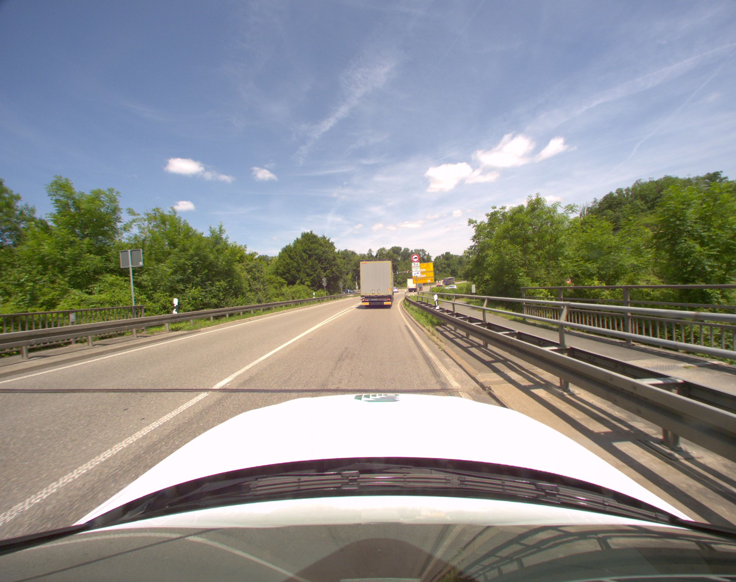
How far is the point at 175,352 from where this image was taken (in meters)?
6.95

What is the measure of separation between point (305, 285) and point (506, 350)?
117ft

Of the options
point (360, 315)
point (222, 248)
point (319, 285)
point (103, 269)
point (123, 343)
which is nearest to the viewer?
point (123, 343)

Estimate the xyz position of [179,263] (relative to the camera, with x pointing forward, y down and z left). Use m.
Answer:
(14.63, -1.33, 10.29)

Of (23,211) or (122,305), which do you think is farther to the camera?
(23,211)

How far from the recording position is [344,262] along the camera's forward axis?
5114cm

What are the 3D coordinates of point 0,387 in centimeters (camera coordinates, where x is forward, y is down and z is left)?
(445, 156, 601)

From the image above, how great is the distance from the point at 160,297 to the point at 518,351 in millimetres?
15210

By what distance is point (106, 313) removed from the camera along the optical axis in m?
10.4

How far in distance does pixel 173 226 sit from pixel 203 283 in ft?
11.9

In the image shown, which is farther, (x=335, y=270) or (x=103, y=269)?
(x=335, y=270)

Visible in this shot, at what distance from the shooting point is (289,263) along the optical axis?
4038 centimetres

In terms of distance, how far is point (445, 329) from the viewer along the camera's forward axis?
9.47 m

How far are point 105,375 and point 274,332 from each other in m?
5.28

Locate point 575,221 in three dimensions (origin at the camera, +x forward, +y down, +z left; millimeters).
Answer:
(12488, -3031, -9184)

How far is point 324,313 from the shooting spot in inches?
743

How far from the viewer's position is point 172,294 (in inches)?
544

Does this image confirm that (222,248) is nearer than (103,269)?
No

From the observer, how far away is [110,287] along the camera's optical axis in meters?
11.3

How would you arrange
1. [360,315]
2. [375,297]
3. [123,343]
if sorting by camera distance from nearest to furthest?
[123,343], [360,315], [375,297]

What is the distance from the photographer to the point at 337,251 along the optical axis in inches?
1983

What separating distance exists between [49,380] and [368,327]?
27.5 feet

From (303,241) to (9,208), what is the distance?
94.9 feet
